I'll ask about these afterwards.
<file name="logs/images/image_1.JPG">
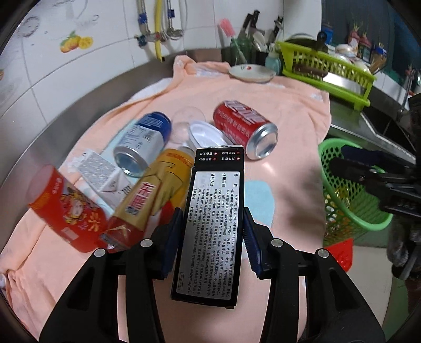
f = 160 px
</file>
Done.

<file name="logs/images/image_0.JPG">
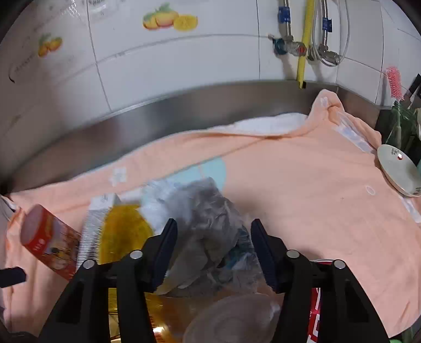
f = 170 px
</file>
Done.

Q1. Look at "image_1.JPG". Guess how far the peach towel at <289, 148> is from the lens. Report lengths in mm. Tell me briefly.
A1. About 272 millimeters.

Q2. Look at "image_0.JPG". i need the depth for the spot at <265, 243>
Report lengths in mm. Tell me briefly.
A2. Approximately 83 millimeters.

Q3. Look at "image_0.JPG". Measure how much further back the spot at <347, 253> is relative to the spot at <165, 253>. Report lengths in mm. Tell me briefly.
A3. About 67 millimeters further away.

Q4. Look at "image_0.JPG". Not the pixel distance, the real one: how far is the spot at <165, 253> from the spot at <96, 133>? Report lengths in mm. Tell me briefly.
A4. The distance is about 302 millimeters.

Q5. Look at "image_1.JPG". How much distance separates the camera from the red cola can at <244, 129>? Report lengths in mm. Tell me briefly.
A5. Looks like 222 millimeters.

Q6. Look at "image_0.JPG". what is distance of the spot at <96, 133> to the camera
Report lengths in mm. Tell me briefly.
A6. 272 millimeters, roughly.

